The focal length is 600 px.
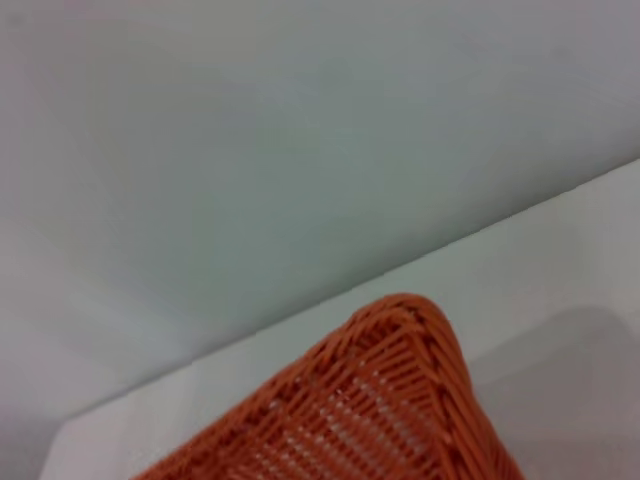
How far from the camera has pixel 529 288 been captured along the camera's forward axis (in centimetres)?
37.8

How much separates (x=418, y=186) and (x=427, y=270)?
2.81 inches

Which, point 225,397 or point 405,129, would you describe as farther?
point 225,397

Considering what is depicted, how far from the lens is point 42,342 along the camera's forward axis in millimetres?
611

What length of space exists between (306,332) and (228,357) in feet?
0.36

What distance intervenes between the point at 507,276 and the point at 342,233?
12.5 cm

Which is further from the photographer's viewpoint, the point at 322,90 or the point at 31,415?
the point at 31,415

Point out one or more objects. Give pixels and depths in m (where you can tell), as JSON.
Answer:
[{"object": "pale wall", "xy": [251, 150], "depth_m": 0.391}, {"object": "basket", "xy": [400, 401]}]

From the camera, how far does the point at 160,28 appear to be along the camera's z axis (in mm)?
325

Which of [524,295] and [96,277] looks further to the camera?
[96,277]

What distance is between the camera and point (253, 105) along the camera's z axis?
362 mm

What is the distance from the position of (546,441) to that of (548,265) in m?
0.11

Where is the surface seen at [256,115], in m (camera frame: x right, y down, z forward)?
(-0.043, -0.076, 0.367)

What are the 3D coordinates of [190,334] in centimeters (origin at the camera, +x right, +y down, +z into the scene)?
(-13.2, 9.0, 58.7)

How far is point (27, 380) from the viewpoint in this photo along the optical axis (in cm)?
67.7

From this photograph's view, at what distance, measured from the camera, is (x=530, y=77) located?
0.34 metres

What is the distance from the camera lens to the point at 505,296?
0.39 m

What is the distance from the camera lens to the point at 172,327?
0.58 metres
